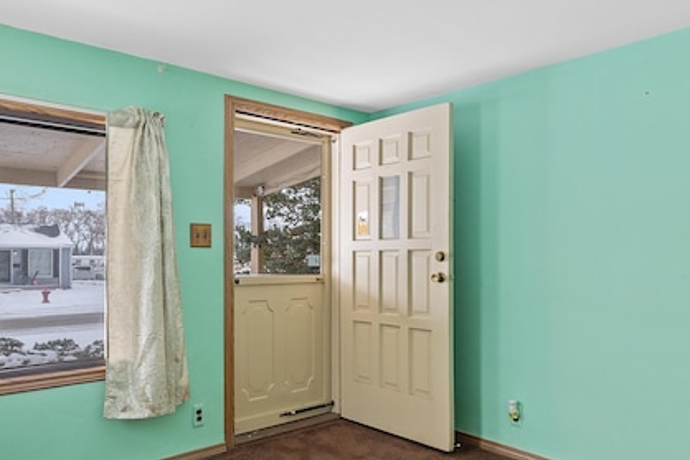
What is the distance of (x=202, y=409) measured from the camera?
9.95 ft

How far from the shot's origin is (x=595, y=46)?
2.88 metres

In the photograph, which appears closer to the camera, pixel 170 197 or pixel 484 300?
pixel 170 197

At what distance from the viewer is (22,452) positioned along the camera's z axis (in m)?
2.38

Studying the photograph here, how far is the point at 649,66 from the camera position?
2.77 meters

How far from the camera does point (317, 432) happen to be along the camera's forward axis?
11.7 ft

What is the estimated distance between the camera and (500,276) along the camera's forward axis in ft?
10.9

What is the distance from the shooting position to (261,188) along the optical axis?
3772mm

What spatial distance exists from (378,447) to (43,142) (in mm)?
2608

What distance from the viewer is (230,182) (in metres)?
3.23

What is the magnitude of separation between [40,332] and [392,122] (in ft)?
7.97

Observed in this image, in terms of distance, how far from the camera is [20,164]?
8.45ft

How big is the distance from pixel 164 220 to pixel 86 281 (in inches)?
20.9

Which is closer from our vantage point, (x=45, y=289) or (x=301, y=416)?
(x=45, y=289)

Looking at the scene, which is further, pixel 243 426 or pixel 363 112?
pixel 363 112

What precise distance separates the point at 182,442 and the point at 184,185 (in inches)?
58.1

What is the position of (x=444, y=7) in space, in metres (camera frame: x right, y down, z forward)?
(0.43, -0.97, 2.39)

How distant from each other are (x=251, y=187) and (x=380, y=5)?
5.64 ft

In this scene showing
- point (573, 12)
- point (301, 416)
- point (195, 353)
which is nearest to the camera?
point (573, 12)

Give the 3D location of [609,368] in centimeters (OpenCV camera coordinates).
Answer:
(136, 72, 285)

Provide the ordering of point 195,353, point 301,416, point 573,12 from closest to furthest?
point 573,12 < point 195,353 < point 301,416

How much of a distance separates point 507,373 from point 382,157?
5.18 feet

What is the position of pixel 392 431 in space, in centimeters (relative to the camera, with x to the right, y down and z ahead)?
(30, 133, 350)
